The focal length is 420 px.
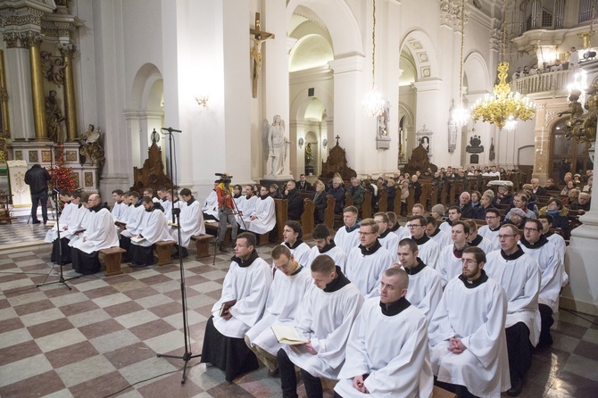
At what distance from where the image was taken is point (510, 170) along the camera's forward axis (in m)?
24.6

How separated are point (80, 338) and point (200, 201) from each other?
756 cm

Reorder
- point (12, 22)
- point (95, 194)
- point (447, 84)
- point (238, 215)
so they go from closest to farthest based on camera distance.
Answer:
point (95, 194) < point (238, 215) < point (12, 22) < point (447, 84)

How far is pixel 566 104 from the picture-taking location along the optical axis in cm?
2252

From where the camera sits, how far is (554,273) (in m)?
4.85

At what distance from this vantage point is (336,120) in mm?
17078

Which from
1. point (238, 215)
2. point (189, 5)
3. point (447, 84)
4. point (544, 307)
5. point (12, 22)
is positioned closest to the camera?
point (544, 307)

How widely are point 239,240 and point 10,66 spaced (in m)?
14.8

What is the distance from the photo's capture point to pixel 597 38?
2367 cm

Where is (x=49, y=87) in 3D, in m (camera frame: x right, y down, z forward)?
(-9.25, -4.12, 15.48)

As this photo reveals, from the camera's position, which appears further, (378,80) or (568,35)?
(568,35)

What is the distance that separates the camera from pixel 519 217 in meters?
6.05

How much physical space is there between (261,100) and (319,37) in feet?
35.5

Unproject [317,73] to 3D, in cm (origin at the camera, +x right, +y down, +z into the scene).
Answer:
(99, -676, 2250)

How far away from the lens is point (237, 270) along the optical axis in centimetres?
427

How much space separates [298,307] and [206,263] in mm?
4753

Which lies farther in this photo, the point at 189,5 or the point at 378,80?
the point at 378,80

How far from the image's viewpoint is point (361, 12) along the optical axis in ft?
53.5

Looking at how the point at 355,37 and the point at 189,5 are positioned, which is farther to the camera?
the point at 355,37

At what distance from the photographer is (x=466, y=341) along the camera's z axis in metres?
3.40

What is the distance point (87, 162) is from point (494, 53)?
2468cm

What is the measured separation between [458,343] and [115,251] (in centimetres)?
595

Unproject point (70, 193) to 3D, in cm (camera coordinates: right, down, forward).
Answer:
(-502, -13, 915)
